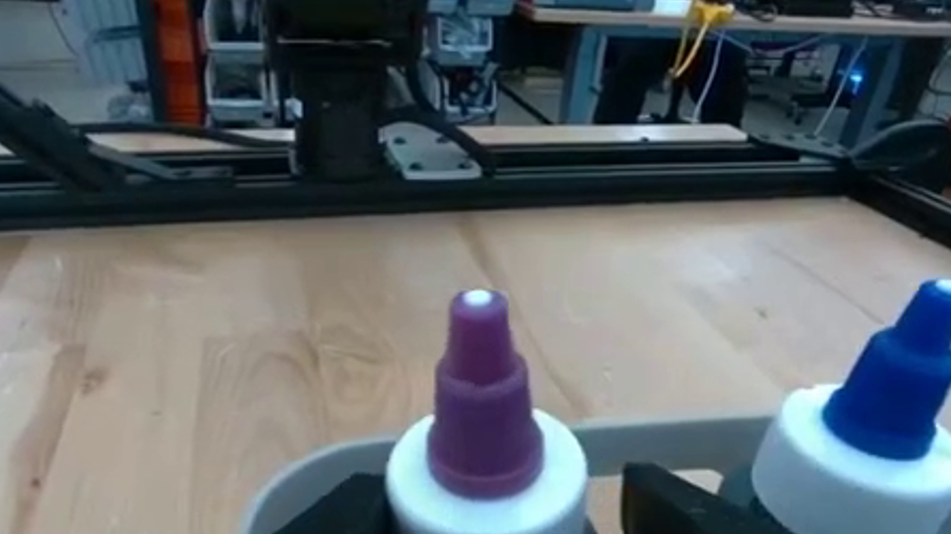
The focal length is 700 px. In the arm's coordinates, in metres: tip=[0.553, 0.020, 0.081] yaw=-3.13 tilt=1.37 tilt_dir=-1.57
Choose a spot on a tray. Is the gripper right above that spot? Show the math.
Tray: pixel (300, 485)
Going straight down, the gripper lands at: (509, 488)
Gap right in the image ≈ -0.035 m
Gap up in the image ≈ 0.007 m
Image right, in the arm's axes = (cos(yaw), sin(yaw)) = (cos(-3.13), sin(-3.13)) = (-1.000, -0.012)
Image up, in the arm's axes = (-sin(yaw), cos(yaw)) = (0.012, -1.000)
Move = gap right * image right + gap up * image up = -0.035 * (-1.000, -0.012) + 0.007 * (0.012, -1.000) = (0.035, -0.007) m
Goal = tip + move = (0.553, 0.020) + (0.035, -0.007) = (0.588, 0.013) m
Length of the move = sqrt(0.035^2 + (-0.007)^2) = 0.036 m
Lined up (within 0.02 m)? 0.036 >= 0.02, so no
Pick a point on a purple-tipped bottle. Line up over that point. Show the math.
Purple-tipped bottle: pixel (484, 479)
Going straight down, the gripper lands at: (509, 488)
Gap right in the image ≈ -0.006 m
Gap up in the image ≈ -0.016 m
Image right, in the arm's axes = (cos(yaw), sin(yaw)) = (cos(-3.13), sin(-3.13)) = (-1.000, -0.012)
Image up, in the arm's axes = (-sin(yaw), cos(yaw)) = (0.012, -1.000)
Move = gap right * image right + gap up * image up = -0.006 * (-1.000, -0.012) + (-0.016) * (0.012, -1.000) = (0.006, 0.016) m
Goal = tip + move = (0.553, 0.020) + (0.006, 0.016) = (0.559, 0.036) m
Length of the move = sqrt(0.006^2 + 0.016^2) = 0.017 m
Lined up before the move (within 0.02 m)? 0.017 < 0.02, so yes
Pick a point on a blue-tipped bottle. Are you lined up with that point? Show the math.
Blue-tipped bottle: pixel (870, 447)
Going straight down, the gripper lands at: (509, 488)
Gap right in the image ≈ 0.051 m
Gap up in the image ≈ -0.004 m
Image right, in the arm's axes = (cos(yaw), sin(yaw)) = (cos(-3.13), sin(-3.13)) = (-1.000, -0.012)
Image up, in the arm's axes = (-sin(yaw), cos(yaw)) = (0.012, -1.000)
Move = gap right * image right + gap up * image up = 0.051 * (-1.000, -0.012) + (-0.004) * (0.012, -1.000) = (-0.051, 0.003) m
Goal = tip + move = (0.553, 0.020) + (-0.051, 0.003) = (0.502, 0.023) m
Length of the move = sqrt((-0.051)^2 + 0.003^2) = 0.051 m
Lined up (within 0.02 m)? 0.051 >= 0.02, so no
